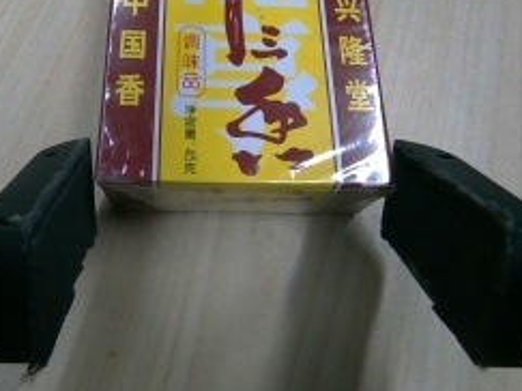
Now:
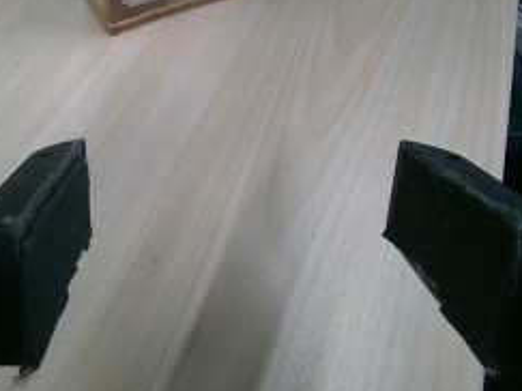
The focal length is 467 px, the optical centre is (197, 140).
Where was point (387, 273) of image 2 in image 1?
[426, 309]
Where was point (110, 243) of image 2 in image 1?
hidden
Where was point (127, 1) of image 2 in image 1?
moved
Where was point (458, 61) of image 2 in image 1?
out of view
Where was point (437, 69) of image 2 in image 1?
out of view
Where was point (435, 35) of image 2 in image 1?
out of view
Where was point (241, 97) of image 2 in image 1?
hidden
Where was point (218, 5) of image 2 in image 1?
out of view
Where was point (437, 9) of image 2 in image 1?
out of view
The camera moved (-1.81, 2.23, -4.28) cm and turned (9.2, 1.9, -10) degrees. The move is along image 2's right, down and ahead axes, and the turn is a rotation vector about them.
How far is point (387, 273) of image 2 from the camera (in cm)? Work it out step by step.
Match in image 1: (426, 309)
Lens distortion: small
Without the rotation = (426, 309) rotated by (-9.2, -1.9, 10) degrees = (383, 436)
Shift in y = 436 − 273 = 163 px
Pixels from centre = 436 − 140 = 296 px
Depth = (focal length × move down − pixels from centre × move ahead) / shift = (467 × 2.23 − 296 × (-4.28)) / 163 = (1041.41 − (-1266.88)) / 163 = 2308.29 / 163 = 14.2 cm
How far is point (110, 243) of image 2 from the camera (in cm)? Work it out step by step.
Match in image 1: hidden, so can't triangulate
Depth by eye ≈ 13.3 cm
